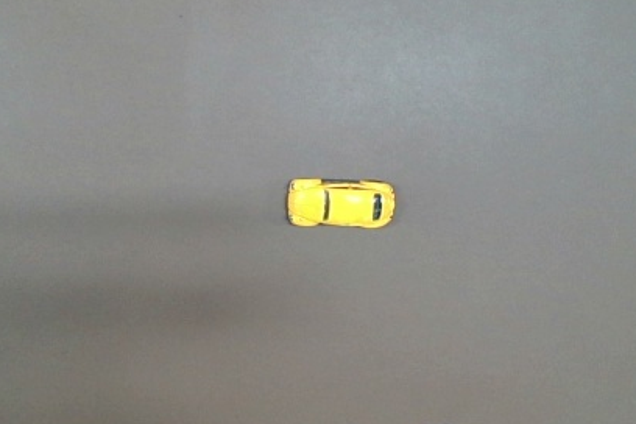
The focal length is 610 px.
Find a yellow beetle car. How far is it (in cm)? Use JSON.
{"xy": [317, 201], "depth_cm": 59.8}
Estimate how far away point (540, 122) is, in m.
0.611
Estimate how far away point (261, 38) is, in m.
0.604
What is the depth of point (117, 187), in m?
0.628
